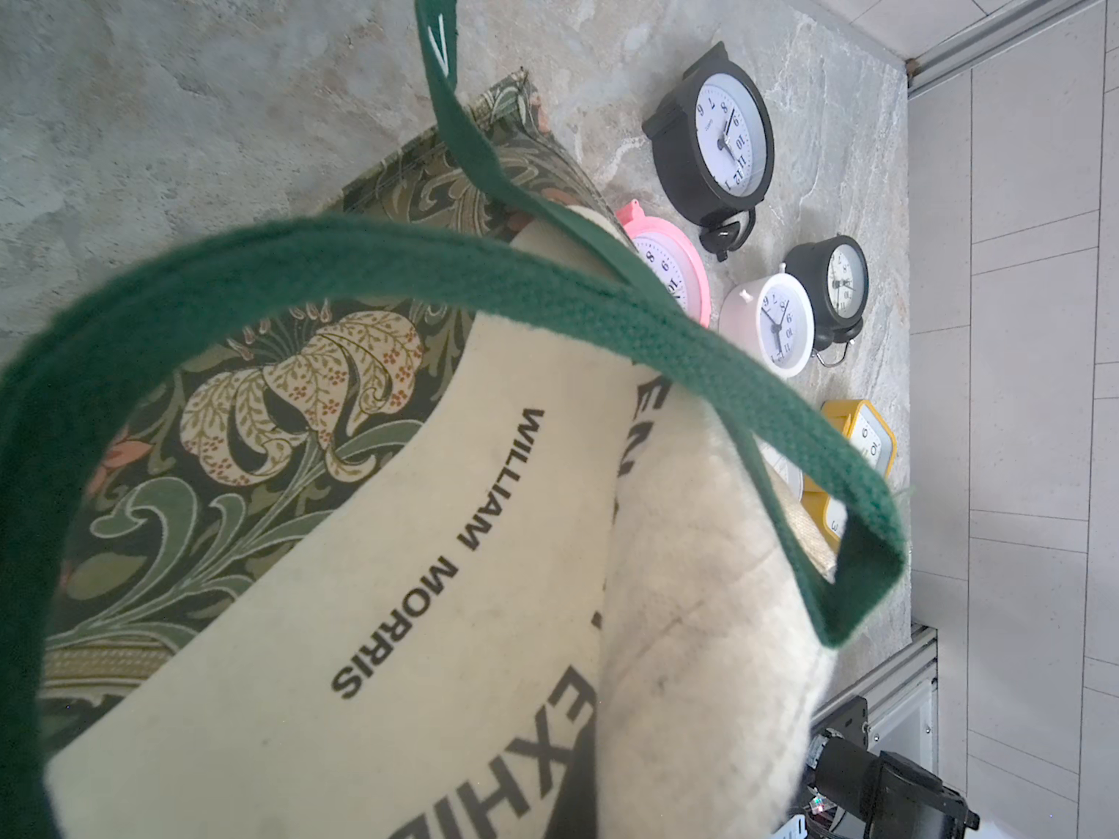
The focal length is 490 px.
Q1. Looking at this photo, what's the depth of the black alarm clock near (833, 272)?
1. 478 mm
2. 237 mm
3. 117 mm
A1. 1. 478 mm

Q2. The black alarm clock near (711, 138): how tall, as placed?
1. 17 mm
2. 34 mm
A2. 2. 34 mm

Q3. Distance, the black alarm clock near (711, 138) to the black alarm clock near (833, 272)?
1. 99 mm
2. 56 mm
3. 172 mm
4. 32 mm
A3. 3. 172 mm

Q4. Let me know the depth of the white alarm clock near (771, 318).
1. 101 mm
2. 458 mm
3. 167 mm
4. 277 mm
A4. 2. 458 mm

